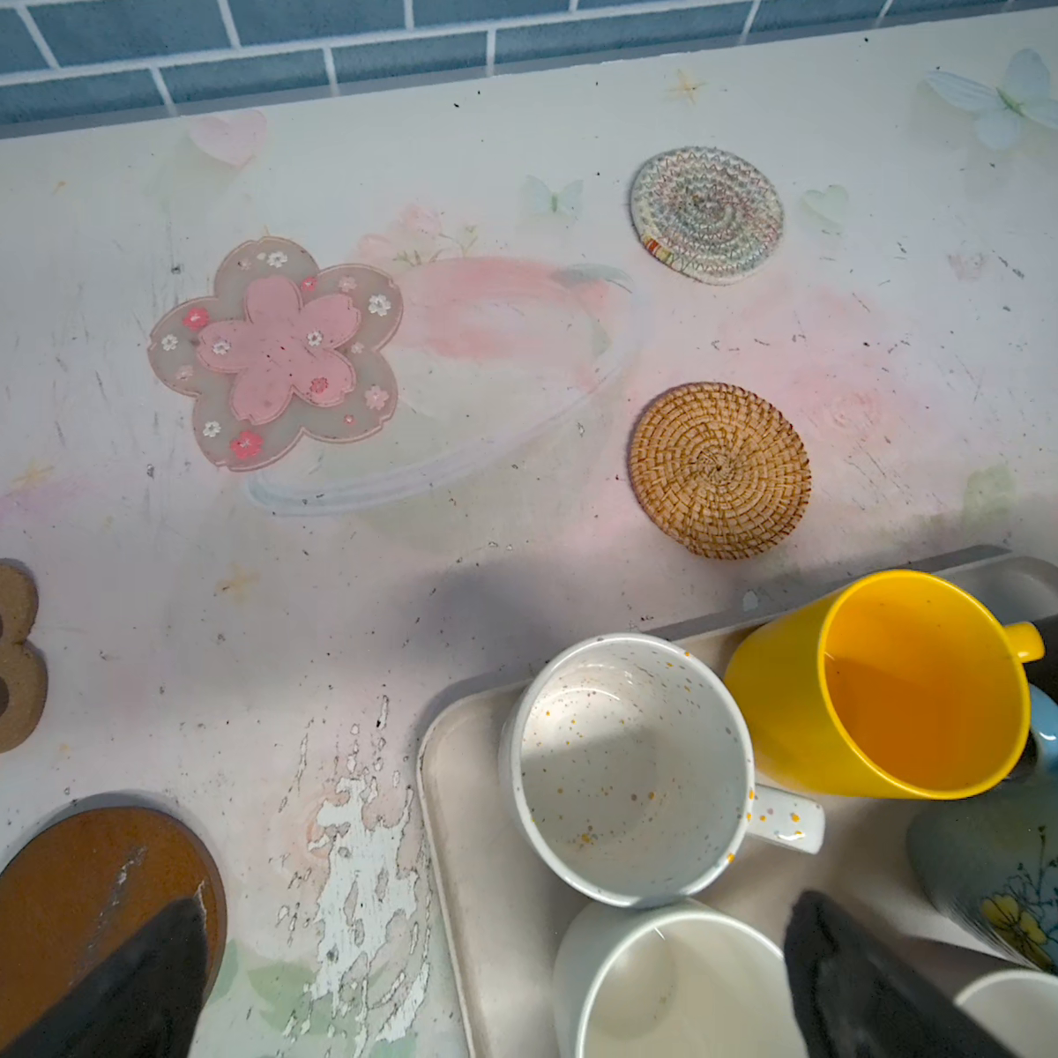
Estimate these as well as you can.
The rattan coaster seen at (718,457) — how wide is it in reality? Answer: about 10.6 centimetres
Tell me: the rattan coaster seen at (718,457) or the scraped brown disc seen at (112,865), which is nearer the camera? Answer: the scraped brown disc
